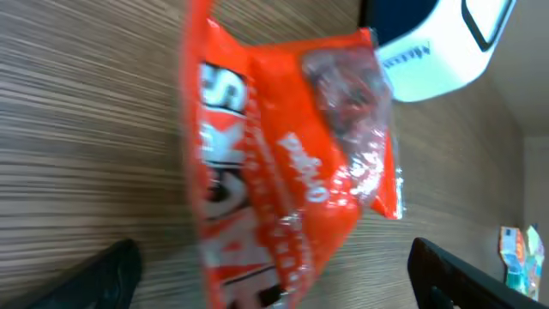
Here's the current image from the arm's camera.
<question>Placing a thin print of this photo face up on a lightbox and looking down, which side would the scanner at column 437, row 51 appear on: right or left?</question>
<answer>Right</answer>
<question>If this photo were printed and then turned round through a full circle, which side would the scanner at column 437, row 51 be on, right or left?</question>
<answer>Right</answer>
